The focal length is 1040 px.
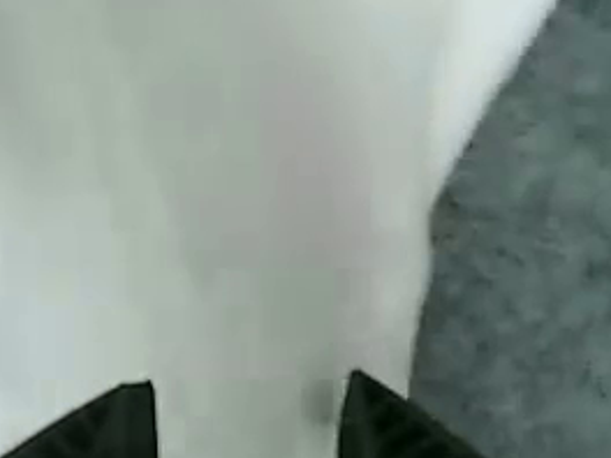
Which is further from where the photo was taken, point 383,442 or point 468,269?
point 468,269

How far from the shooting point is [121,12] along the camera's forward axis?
0.486 ft

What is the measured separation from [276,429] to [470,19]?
0.07m

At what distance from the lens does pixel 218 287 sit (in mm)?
165

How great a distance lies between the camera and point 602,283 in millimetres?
171

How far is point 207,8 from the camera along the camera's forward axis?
0.15 meters

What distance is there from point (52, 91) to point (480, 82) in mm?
63

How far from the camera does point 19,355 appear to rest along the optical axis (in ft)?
0.55

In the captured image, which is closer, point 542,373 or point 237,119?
point 237,119

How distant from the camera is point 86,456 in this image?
11.4cm

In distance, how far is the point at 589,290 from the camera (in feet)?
0.56

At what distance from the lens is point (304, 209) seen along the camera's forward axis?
0.16 m

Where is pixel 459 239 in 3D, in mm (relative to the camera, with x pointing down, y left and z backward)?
(2, -24, -166)

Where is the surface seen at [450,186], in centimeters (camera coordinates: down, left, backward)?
(-0.7, -2.2, -16.3)

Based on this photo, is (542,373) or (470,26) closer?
(470,26)

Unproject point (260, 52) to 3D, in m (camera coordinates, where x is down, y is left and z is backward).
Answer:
(-0.026, 0.007, -0.152)

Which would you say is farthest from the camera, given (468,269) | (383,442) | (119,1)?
(468,269)

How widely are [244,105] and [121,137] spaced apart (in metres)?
0.02

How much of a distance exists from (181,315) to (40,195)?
3.0cm

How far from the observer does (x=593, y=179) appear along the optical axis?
164mm

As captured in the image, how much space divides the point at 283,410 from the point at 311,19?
65 millimetres

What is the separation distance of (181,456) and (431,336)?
0.153 ft

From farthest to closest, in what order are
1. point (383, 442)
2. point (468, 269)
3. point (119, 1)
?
point (468, 269)
point (119, 1)
point (383, 442)
